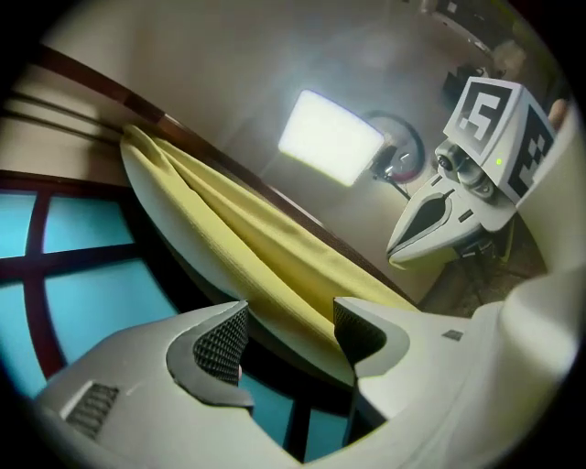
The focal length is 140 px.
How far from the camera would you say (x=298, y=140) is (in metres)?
0.56

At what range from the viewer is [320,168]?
618mm

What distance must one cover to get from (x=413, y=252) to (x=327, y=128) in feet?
1.94

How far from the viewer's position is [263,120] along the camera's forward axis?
33.43 inches

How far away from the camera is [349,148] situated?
0.52m

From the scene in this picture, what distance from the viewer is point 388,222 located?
897 millimetres

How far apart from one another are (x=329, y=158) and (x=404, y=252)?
58.4 centimetres

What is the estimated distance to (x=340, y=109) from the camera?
420 millimetres

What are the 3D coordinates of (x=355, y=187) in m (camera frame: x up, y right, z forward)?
(0.306, 0.434, 0.858)

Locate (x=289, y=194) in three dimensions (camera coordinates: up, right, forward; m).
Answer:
(0.246, -0.009, 0.875)

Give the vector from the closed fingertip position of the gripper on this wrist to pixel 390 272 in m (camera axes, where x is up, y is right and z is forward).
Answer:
(-0.261, 0.774, 0.822)

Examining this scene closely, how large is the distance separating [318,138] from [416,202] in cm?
55.0

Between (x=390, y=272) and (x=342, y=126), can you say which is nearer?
(x=342, y=126)

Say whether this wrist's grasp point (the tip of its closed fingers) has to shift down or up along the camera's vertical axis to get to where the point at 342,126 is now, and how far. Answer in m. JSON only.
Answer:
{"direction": "up", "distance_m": 0.489}

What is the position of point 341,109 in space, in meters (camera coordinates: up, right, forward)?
(0.485, 0.199, 0.418)

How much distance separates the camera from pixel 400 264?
12.7 cm

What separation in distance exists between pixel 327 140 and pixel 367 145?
0.18 metres

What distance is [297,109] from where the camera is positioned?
45.6 centimetres

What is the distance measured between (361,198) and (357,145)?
0.44m

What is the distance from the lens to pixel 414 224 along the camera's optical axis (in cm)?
12.6

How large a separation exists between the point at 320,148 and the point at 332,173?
0.13 meters
